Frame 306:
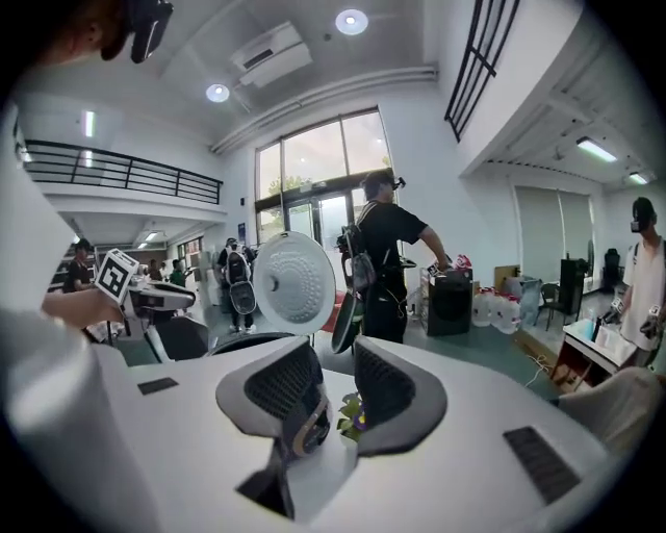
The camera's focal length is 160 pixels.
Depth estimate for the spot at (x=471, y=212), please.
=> approximately 2.19 m
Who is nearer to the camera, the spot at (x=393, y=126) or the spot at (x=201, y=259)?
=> the spot at (x=393, y=126)
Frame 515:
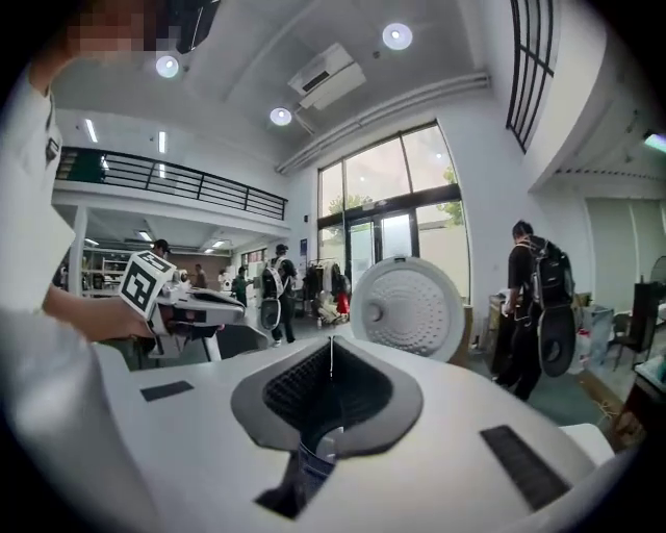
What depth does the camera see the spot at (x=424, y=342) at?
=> approximately 0.28 m
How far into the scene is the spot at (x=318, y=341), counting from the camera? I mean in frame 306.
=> approximately 1.96 m
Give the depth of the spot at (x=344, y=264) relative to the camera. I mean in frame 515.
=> approximately 3.83 m
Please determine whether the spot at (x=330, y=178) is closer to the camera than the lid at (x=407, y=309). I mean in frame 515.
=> no
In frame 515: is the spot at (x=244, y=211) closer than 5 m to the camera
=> yes
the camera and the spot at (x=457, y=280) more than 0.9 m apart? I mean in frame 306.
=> yes
